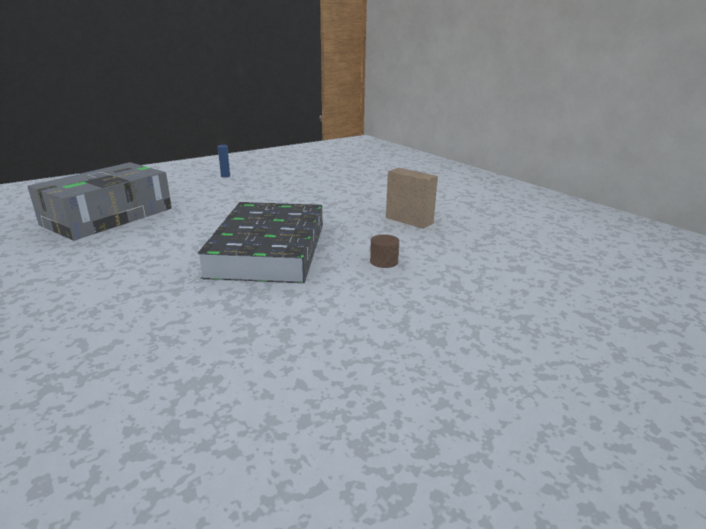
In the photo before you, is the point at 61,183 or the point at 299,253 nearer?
the point at 299,253

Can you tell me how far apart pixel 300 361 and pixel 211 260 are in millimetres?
188

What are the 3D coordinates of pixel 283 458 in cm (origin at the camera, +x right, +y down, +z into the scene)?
(-4.7, 13.0, 32.9)

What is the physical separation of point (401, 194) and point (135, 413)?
0.459 meters

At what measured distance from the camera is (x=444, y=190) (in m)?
0.856

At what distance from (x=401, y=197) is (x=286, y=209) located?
165 mm

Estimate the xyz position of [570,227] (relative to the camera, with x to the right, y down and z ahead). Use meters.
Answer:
(0.315, -0.053, 0.708)

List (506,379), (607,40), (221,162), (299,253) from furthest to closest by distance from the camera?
1. (221,162)
2. (607,40)
3. (299,253)
4. (506,379)

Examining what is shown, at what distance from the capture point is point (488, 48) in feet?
2.968

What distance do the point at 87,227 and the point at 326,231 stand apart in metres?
0.318

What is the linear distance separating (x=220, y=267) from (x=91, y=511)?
0.294m

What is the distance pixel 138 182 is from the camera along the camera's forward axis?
2.285 ft

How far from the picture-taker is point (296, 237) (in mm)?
582

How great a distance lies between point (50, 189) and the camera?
646 millimetres

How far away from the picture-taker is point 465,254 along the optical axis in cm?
62.2

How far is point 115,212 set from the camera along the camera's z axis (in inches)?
26.77

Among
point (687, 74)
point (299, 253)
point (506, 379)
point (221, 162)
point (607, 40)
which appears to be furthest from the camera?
point (221, 162)

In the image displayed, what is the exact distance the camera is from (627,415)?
14.53 inches

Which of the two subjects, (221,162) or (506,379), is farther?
(221,162)

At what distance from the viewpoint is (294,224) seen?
2.032ft

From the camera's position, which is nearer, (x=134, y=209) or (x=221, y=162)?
(x=134, y=209)

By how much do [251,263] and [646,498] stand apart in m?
0.406

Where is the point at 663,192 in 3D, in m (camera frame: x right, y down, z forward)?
(0.457, -0.106, 0.721)
